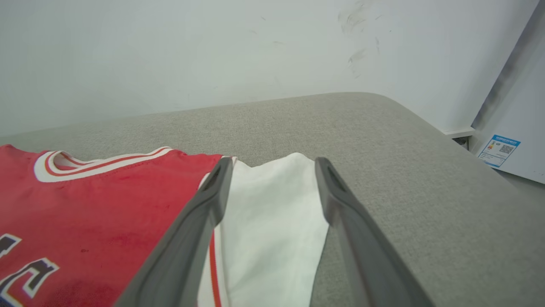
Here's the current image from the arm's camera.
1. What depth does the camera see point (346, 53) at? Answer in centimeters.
51.7
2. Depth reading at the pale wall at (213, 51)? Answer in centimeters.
46.7
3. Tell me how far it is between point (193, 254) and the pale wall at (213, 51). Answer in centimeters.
49.0
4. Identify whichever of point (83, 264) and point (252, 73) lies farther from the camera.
point (252, 73)
